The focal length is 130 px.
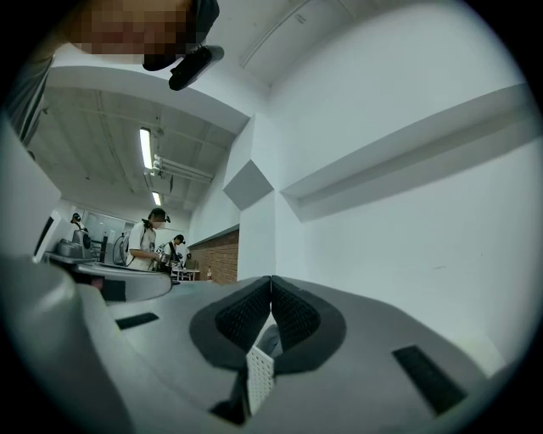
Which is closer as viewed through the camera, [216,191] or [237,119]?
[237,119]

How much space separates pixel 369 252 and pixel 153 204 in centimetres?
630.4

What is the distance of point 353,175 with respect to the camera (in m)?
0.507

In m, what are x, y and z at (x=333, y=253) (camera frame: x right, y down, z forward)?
(0.282, 0.168, 0.522)

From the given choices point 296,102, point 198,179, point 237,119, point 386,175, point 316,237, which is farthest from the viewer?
point 198,179

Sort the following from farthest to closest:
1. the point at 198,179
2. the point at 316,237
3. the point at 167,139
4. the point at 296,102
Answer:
the point at 198,179, the point at 167,139, the point at 296,102, the point at 316,237

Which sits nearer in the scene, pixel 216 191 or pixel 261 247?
pixel 261 247

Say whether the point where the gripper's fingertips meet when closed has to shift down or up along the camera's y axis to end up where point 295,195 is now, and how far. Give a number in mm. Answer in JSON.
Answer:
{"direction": "up", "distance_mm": 163}

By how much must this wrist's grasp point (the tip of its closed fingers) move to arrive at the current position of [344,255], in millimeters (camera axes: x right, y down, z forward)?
(318, 117, 378)

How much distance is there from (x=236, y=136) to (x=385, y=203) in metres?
1.172

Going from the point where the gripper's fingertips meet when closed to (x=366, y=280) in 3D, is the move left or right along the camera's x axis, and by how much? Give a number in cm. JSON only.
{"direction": "right", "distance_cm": 37.3}

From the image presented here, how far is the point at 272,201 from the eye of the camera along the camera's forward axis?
64.0 cm

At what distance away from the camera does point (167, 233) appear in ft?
13.909

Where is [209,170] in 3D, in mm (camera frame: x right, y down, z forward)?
(-1433, -1060, 2801)

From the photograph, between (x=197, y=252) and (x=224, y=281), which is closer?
(x=224, y=281)

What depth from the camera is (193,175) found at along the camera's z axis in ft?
8.152

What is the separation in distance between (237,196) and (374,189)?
76.8 centimetres

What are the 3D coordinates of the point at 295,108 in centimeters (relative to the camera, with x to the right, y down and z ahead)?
(16.7, -70.0, 69.3)

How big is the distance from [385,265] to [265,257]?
1.638ft

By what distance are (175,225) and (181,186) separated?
7.003 ft

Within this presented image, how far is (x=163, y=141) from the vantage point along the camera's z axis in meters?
1.876

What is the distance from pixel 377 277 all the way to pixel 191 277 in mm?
3272

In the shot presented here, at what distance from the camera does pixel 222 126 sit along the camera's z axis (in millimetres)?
884

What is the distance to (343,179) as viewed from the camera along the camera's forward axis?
1.772 feet

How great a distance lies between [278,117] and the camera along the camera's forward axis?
2.748ft

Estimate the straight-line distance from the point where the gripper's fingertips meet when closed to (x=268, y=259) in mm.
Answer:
486

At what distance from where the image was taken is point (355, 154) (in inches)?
15.23
